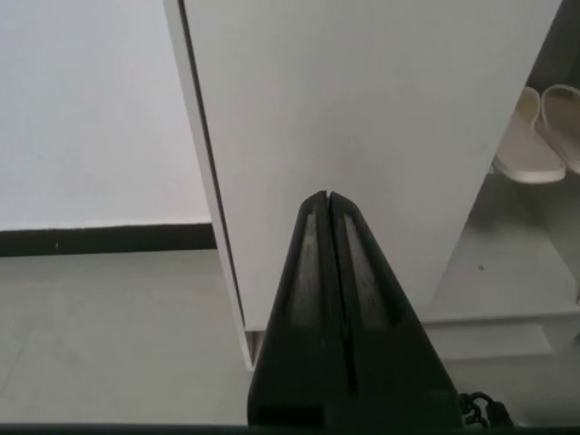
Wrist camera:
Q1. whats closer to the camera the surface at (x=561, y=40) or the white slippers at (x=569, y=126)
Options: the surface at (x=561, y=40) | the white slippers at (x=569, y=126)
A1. the white slippers at (x=569, y=126)

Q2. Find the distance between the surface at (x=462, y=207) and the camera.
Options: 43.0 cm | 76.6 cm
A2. 43.0 cm

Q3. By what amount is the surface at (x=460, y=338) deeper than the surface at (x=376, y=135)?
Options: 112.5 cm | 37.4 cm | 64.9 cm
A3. 37.4 cm

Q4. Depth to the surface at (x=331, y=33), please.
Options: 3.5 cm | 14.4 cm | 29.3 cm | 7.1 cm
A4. 29.3 cm

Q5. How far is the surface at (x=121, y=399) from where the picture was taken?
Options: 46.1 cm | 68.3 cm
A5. 68.3 cm

